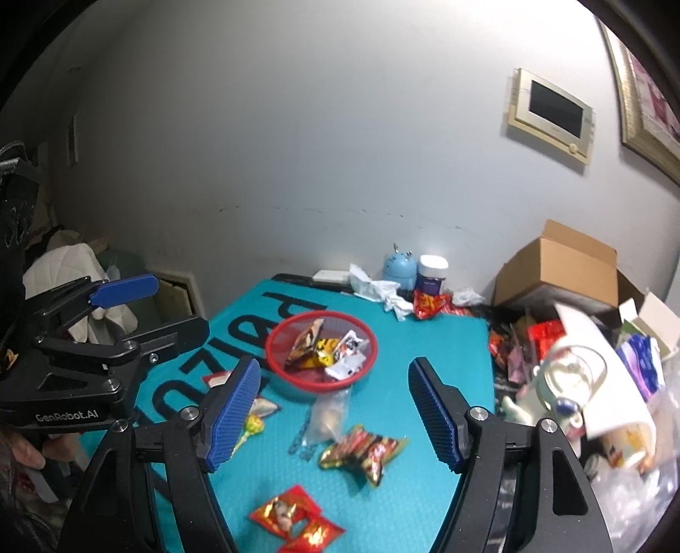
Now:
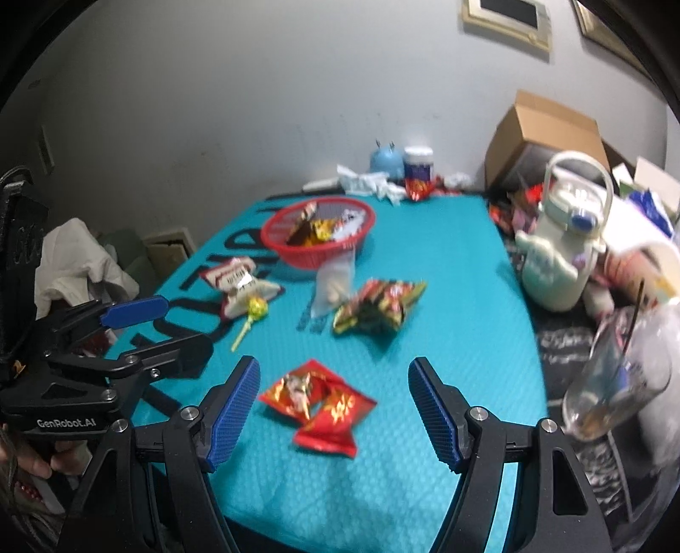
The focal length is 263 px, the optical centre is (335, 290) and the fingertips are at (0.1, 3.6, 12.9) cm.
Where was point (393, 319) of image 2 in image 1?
[372, 478]
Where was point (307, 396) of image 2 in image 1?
[291, 520]
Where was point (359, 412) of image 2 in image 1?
[331, 538]
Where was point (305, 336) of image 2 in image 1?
[295, 461]
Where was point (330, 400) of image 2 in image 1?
[309, 529]
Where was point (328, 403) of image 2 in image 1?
[307, 531]
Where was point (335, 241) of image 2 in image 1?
[335, 380]
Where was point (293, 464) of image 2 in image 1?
out of view
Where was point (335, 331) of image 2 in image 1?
[322, 465]
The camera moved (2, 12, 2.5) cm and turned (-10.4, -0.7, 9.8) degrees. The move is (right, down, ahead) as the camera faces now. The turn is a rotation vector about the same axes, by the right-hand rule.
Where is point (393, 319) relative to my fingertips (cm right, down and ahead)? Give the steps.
Same point in image 1: (372, 478)
Lens distortion: too large to triangulate
Estimated depth ≈ 23.3 cm
Right of the camera ≈ 5.3 cm
Down from the camera ≈ 2.7 cm
From the fingertips = (right, down, depth) - fingertips = (5.3, 2.7, 23.3) - (0.1, 3.6, 12.9) = (5.2, -0.9, 10.4) cm
Would the fingertips close on that exact spot? no
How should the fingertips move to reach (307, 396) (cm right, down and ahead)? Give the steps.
Same point in image 1: (291, 520)
Lens distortion: too large to triangulate
Estimated depth ≈ 21.7 cm
Right of the camera ≈ -2.5 cm
Down from the camera ≈ 9.3 cm
From the fingertips = (right, down, depth) - fingertips = (-2.5, 9.3, 21.7) - (0.1, 3.6, 12.9) = (-2.6, 5.7, 8.8) cm
Would the fingertips close on that exact spot? no
